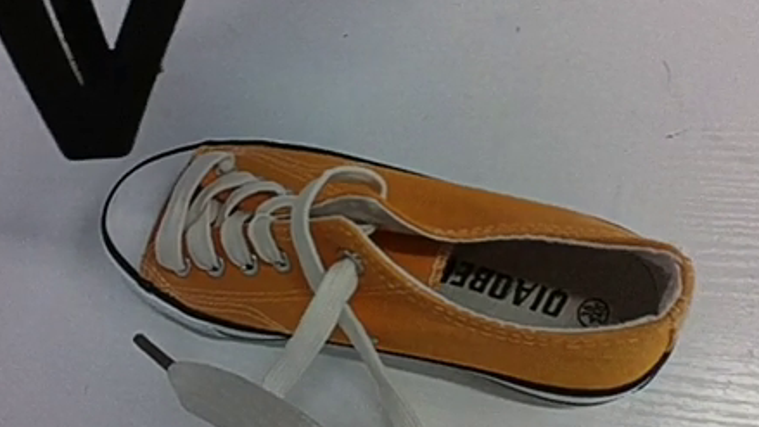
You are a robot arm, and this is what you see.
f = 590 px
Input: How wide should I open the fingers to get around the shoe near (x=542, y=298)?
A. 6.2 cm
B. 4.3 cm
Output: A
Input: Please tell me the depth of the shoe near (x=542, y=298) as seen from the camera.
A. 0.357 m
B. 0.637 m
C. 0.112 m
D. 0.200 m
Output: D
